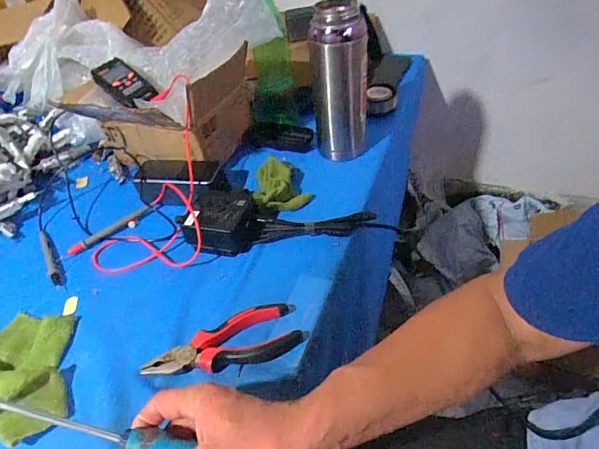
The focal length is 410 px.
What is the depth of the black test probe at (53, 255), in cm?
55.8
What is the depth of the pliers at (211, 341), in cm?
42.1
